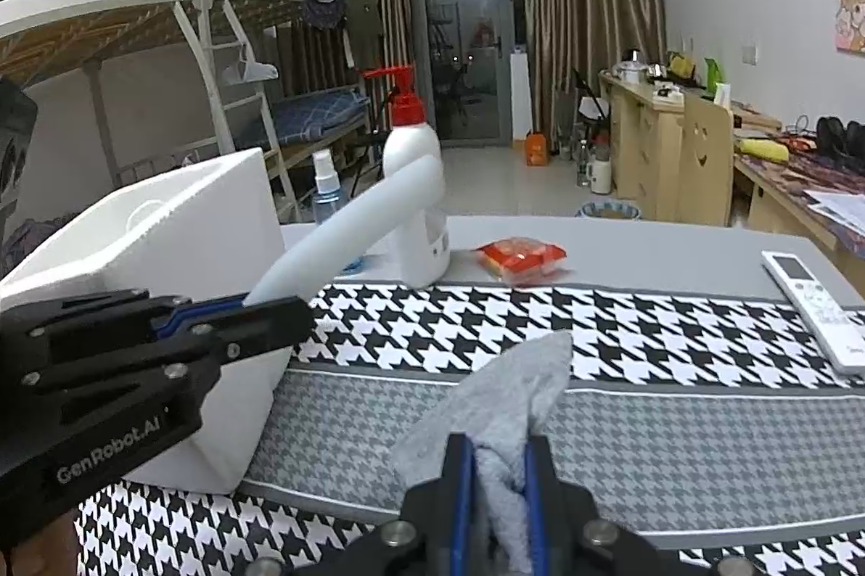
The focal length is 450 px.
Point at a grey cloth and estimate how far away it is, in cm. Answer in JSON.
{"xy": [506, 401], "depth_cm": 13.2}
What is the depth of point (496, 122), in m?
3.666
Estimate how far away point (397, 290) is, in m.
0.408
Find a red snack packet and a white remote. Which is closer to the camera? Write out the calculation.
Red snack packet: pixel (518, 260), depth ≈ 39.4 cm
White remote: pixel (829, 322), depth ≈ 30.7 cm
Comparison: 30.7 < 39.4
Answer: white remote
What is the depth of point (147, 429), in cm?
8.5
